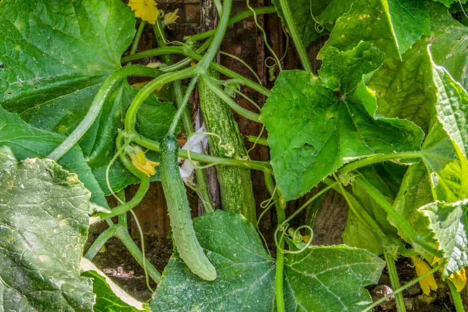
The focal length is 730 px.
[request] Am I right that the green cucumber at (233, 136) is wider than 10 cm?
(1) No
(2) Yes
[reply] 1
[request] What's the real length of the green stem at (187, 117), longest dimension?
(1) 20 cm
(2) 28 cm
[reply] 2
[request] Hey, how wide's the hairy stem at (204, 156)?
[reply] 1 cm.
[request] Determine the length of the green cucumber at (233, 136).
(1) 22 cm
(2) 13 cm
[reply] 1
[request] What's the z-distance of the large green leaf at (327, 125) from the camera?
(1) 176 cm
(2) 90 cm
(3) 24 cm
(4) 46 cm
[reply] 2
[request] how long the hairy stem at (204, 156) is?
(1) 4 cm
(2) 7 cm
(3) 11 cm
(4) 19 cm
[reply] 4
